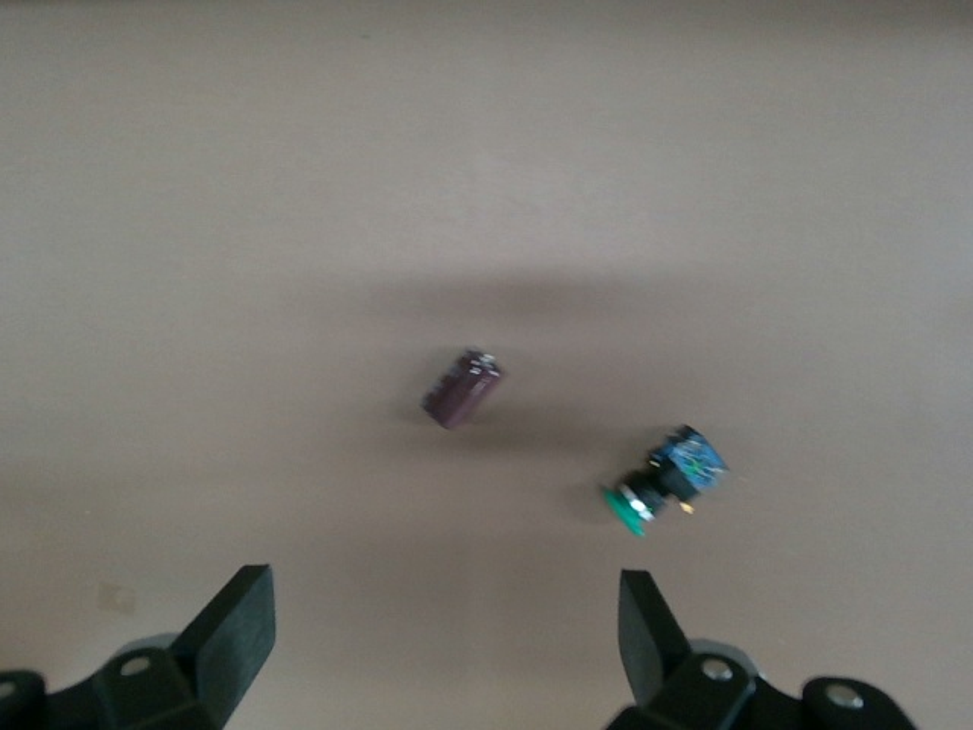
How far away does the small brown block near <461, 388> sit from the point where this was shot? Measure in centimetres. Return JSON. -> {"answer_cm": 38.5}
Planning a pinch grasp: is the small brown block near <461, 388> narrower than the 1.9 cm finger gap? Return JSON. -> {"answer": false}
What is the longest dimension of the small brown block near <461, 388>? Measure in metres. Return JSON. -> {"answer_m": 0.057}
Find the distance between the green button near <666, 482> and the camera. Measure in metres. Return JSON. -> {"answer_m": 0.393}
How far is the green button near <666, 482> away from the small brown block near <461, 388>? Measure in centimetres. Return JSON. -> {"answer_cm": 15.1}
